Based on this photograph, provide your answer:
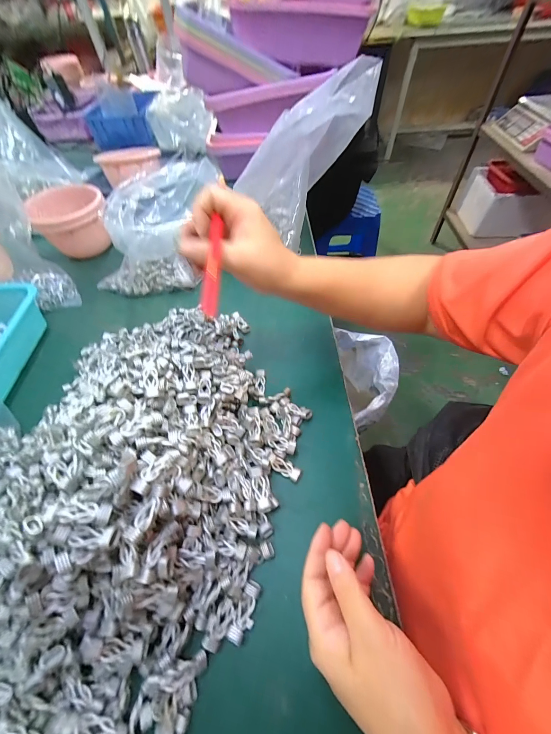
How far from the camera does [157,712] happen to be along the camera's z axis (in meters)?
0.23

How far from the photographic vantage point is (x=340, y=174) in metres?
1.06

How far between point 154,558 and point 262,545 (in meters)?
0.11

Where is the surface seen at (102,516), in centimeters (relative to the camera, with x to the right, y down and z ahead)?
(-13.4, 11.7, 21.9)

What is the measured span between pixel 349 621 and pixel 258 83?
0.89m

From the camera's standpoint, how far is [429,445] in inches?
15.20

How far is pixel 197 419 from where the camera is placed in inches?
12.06

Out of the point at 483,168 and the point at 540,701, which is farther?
the point at 483,168

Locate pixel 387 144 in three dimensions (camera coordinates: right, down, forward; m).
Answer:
(0.818, -1.614, 2.052)

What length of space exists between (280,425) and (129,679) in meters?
0.26

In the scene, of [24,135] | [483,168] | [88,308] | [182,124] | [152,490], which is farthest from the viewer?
[483,168]

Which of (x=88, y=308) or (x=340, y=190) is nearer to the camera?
(x=88, y=308)

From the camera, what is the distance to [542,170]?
0.90 metres

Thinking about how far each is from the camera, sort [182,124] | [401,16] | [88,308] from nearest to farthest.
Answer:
[88,308] → [182,124] → [401,16]

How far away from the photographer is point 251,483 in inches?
12.34

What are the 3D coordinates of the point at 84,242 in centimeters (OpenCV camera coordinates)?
(-39.8, -25.7, 58.8)

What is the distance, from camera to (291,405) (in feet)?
1.25

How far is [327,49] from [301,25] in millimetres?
67

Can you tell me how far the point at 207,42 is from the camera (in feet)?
1.86

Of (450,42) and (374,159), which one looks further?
(450,42)

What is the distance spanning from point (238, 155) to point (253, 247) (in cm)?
63.1

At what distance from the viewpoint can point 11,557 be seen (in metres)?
0.22

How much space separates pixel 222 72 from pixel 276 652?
0.97 metres
